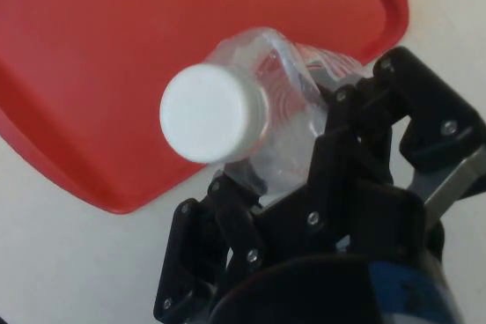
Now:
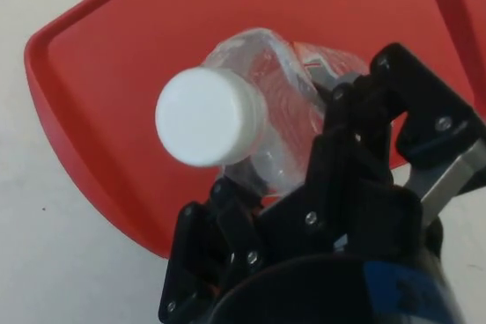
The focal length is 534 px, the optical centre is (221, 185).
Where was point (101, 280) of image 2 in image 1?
[64, 241]
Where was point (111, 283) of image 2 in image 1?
[74, 243]
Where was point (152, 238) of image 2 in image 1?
[99, 194]
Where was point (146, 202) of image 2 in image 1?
[88, 160]
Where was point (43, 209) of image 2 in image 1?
out of view
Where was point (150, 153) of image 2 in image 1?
[81, 111]
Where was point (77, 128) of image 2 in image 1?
[6, 93]
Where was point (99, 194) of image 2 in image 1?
[37, 156]
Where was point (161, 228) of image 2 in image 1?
[107, 184]
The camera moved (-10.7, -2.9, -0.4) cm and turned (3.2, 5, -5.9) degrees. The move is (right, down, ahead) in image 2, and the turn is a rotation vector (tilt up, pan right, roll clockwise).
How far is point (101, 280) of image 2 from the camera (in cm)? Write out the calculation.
Same point in image 1: (64, 241)
Lens distortion: small
Without the rotation = (64, 241) rotated by (-3.2, -5, 5.9) degrees = (4, 254)
Shift in x = 4 − 101 = -97 px
Pixels from centre = 4 − 221 = -217 px
Depth = (focal length × move right − pixels from centre × move ahead) / shift = (534 × (-10.7) − (-217) × (-0.4)) / (-97) = (-5713.8 − 86.8) / (-97) = -5800.6 / (-97) = 59.8 cm
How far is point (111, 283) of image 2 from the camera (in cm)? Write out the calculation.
Same point in image 1: (74, 243)
Lens distortion: small
Without the rotation = (74, 243) rotated by (-3.2, -5, 5.9) degrees = (14, 257)
Shift in x = 14 − 111 = -97 px
Pixels from centre = 14 − 221 = -207 px
Depth = (focal length × move right − pixels from centre × move ahead) / shift = (534 × (-10.7) − (-207) × (-0.4)) / (-97) = (-5713.8 − 82.8) / (-97) = -5796.6 / (-97) = 59.8 cm
